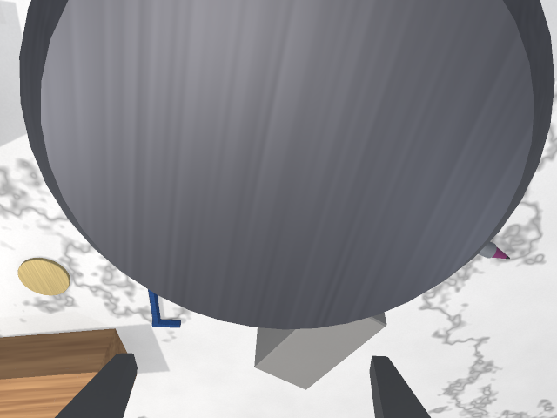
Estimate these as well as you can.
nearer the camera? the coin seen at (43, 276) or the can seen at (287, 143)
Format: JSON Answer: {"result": "can"}
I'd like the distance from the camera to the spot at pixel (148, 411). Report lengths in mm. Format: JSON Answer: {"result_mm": 303}
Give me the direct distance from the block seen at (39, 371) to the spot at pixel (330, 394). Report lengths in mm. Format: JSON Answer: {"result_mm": 164}
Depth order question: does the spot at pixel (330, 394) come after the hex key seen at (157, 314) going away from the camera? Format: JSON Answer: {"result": true}
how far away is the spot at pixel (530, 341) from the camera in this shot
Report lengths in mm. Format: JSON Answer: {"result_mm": 258}
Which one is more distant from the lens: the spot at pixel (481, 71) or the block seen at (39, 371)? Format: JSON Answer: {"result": "block seen at (39, 371)"}
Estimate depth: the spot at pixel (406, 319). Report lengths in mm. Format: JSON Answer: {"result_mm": 249}
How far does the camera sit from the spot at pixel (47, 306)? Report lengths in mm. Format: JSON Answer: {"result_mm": 248}
